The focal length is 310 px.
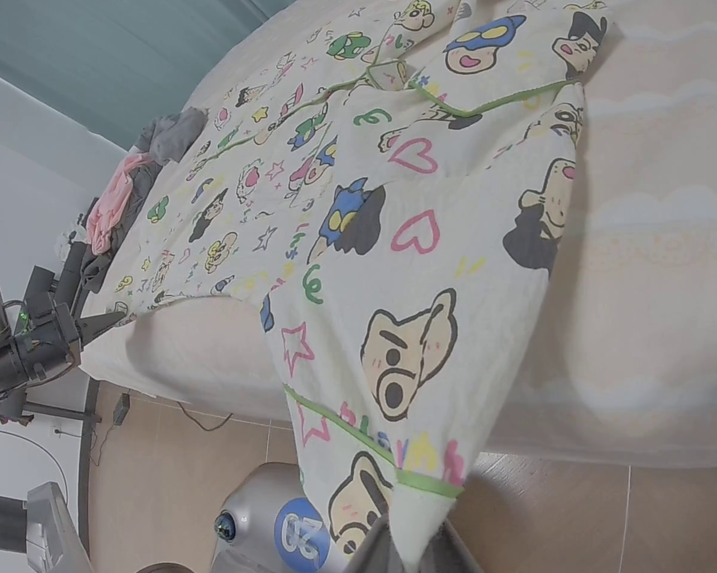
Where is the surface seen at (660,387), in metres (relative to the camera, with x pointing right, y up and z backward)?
(0.111, -0.032, -0.078)

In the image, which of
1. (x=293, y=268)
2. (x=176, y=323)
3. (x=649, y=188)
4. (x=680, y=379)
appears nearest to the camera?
(x=680, y=379)

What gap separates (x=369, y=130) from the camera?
0.595 feet

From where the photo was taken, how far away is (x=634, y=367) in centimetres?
8.7

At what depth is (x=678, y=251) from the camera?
0.285ft

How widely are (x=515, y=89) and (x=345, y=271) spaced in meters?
0.13

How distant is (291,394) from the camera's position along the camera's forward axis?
0.13m

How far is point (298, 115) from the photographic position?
31.1 centimetres

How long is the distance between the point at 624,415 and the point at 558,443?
3.4 centimetres

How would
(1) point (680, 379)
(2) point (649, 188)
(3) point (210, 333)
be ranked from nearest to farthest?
(1) point (680, 379)
(2) point (649, 188)
(3) point (210, 333)

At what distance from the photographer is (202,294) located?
265 mm

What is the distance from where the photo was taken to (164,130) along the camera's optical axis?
724 mm

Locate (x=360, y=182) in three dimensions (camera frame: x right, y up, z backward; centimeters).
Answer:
(0.0, 5.4, -16.3)

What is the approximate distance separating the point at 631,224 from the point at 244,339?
24.2cm

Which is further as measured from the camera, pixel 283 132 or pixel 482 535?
pixel 482 535

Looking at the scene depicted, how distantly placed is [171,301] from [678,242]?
0.40 meters

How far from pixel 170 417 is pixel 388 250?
147.8 centimetres

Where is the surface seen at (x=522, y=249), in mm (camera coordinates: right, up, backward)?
(50, 13, -90)

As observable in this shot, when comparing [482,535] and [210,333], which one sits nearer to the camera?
[210,333]

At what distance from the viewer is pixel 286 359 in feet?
0.46

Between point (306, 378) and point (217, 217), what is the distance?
24.9cm

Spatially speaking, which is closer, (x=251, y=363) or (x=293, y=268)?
(x=293, y=268)

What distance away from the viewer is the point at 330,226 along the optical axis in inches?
6.67
